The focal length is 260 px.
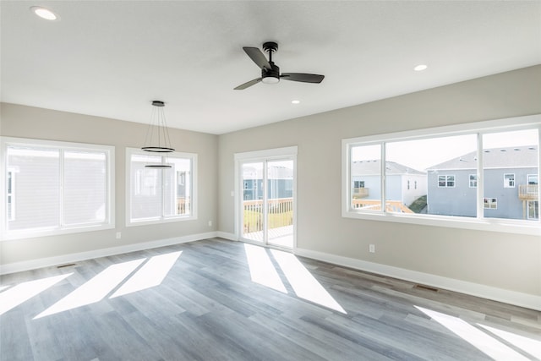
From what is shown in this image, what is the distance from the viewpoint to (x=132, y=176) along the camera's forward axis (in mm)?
5863

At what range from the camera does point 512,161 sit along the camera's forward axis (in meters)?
3.35

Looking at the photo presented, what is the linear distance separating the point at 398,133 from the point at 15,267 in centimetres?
670

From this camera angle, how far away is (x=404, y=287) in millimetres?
3744

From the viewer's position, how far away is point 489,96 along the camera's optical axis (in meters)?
3.38

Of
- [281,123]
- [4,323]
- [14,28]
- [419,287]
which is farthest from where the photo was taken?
[281,123]

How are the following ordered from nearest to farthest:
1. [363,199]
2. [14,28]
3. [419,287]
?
[14,28]
[419,287]
[363,199]

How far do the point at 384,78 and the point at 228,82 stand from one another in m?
2.05

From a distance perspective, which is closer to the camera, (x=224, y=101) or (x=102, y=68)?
(x=102, y=68)

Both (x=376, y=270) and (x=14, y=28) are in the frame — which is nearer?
(x=14, y=28)

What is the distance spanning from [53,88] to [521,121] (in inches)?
242

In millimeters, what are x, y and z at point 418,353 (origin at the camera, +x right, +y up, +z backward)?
(1297, -1515, -2312)

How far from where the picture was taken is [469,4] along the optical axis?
2047mm

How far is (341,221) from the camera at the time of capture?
4.77m

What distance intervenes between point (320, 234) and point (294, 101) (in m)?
2.51

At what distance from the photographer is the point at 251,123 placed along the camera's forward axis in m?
6.05

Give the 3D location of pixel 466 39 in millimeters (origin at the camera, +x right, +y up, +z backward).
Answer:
(1872, 1351, -2531)

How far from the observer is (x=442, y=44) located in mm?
2619

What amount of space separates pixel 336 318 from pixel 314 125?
346cm

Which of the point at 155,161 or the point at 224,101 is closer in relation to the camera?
the point at 224,101

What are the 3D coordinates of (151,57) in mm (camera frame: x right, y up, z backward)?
(-1281, 1331, -2854)

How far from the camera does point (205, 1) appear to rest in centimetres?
198

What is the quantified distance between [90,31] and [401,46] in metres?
2.95
